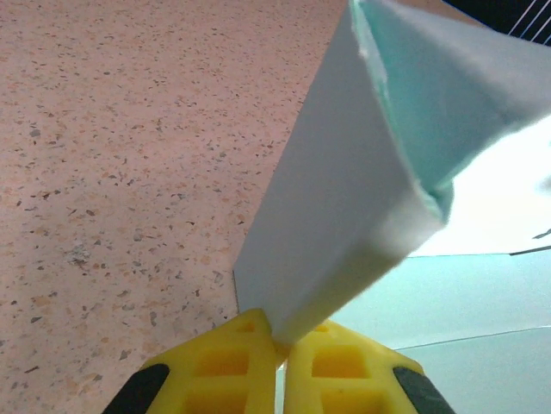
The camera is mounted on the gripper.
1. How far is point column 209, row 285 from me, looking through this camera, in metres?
0.126 metres.
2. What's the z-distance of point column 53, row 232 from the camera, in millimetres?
123 millimetres.
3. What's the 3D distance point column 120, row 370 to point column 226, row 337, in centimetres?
4.9 centimetres.
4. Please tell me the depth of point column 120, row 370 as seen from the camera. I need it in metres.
0.101 metres.
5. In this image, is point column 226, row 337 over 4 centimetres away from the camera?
Yep.
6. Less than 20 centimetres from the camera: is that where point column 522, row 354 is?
Yep.
